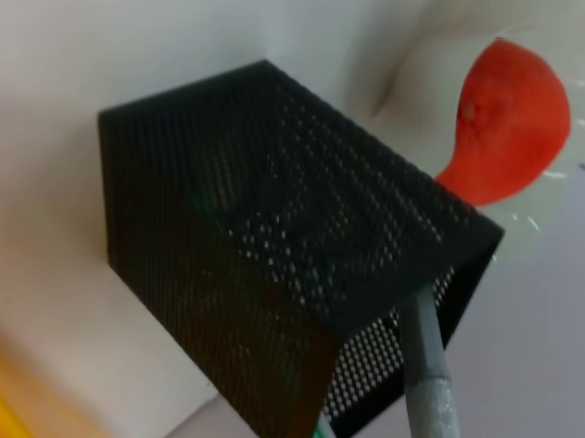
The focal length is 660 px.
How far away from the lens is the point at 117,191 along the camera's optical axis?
0.718 feet

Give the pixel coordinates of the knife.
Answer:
(432, 402)

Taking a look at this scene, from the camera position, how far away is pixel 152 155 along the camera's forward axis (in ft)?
0.649

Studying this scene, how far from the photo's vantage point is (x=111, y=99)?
0.681ft

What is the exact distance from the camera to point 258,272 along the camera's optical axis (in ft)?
0.561

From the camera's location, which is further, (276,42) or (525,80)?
(525,80)

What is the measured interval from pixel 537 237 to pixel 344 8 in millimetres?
260

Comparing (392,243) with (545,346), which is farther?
(545,346)

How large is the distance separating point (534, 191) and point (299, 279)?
29.8cm

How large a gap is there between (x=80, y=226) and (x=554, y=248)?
1.089 ft

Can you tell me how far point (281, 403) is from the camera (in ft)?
0.615

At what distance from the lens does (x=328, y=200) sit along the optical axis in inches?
7.59

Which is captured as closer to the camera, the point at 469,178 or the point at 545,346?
the point at 469,178

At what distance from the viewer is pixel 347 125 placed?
8.75 inches

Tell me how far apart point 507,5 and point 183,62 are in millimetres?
148

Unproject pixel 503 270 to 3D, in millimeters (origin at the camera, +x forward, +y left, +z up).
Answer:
(437, -139, -34)

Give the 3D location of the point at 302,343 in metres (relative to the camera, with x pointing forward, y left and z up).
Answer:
(0.167, -0.002, -0.032)

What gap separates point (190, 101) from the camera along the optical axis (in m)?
0.220

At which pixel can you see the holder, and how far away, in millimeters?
(258, 263), 172 millimeters
